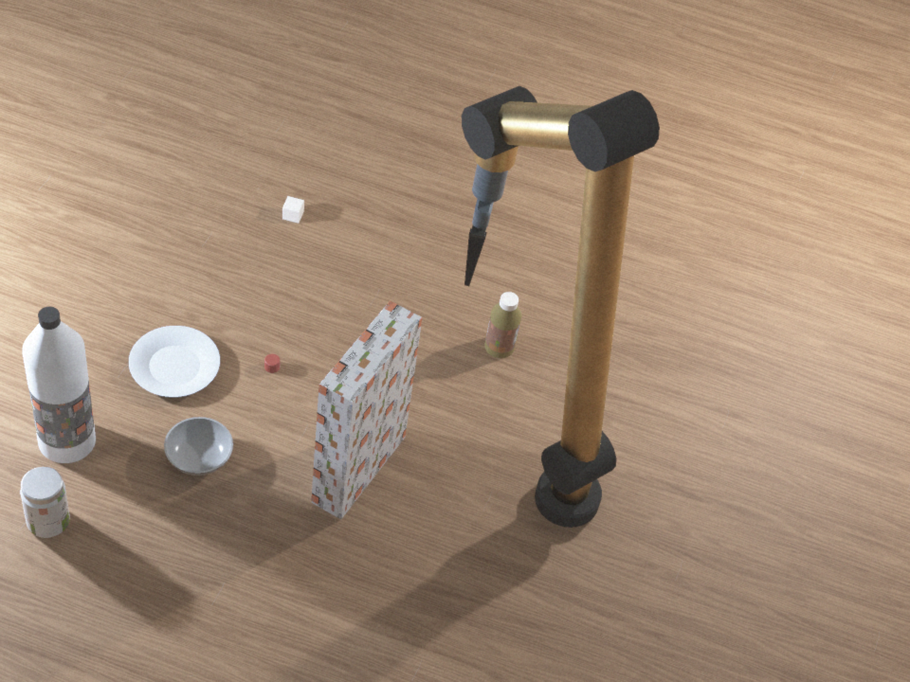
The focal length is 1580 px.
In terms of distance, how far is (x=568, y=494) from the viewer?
2.447m

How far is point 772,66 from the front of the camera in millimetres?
3229

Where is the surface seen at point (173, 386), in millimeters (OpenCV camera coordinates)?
(-455, 74, 2561)

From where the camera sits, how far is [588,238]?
2.088 m

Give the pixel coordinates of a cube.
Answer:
[293, 209]

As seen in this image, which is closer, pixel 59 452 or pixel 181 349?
pixel 59 452

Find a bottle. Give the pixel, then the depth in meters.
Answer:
(59, 388), 2.309 meters

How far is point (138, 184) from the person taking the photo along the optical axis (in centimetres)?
284.0

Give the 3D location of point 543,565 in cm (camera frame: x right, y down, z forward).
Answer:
(13.6, 34.5, 243.5)

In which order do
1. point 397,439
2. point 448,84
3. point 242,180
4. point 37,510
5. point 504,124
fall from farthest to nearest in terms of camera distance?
point 448,84
point 242,180
point 397,439
point 37,510
point 504,124

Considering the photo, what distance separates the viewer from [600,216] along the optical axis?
2.052m

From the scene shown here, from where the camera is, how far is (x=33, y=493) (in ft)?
7.525

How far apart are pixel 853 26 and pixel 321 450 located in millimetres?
1663

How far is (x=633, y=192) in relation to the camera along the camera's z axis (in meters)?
2.960

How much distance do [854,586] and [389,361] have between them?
2.708 feet

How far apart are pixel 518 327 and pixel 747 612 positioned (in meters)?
0.596

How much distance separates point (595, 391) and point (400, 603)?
1.434 feet

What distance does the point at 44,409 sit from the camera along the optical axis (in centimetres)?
235.2

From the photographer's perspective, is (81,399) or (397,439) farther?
(397,439)
